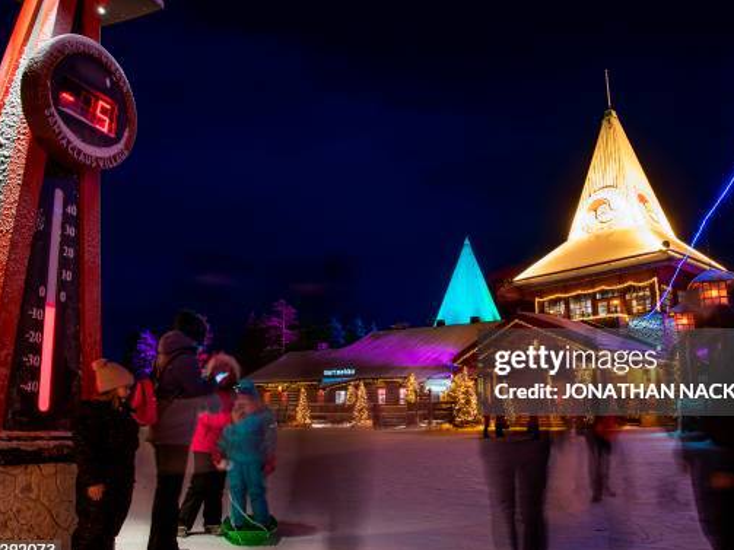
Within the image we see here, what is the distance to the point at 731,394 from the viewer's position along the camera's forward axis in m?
4.22

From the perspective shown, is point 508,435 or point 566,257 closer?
point 508,435

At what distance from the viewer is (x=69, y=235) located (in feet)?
18.2

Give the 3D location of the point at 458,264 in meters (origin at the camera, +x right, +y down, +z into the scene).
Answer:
(6.88, -0.76, 47.48)

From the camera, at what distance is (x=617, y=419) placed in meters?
7.03

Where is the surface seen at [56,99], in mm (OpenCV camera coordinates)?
(-2512, -1418, 5312)

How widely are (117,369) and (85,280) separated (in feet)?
4.94

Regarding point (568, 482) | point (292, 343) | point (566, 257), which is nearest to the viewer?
point (568, 482)

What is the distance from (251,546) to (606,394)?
14.7 metres

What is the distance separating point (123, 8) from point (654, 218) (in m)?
35.1

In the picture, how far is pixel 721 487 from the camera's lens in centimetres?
362

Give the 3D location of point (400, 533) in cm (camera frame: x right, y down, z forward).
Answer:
(33, 252, 625)

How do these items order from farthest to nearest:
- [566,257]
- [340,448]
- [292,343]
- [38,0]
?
[292,343]
[566,257]
[340,448]
[38,0]

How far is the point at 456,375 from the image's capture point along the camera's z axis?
2634 cm

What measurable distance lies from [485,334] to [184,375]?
1949 centimetres

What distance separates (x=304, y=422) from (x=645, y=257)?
18.5 meters

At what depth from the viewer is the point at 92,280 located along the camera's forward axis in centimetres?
567

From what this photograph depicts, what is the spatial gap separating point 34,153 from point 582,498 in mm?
7345

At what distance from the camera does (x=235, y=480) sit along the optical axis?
6036 millimetres

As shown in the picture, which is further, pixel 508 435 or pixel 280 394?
pixel 280 394

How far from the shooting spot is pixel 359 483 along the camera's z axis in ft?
32.7

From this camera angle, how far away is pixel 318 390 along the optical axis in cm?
3902

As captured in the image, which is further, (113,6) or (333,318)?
(333,318)
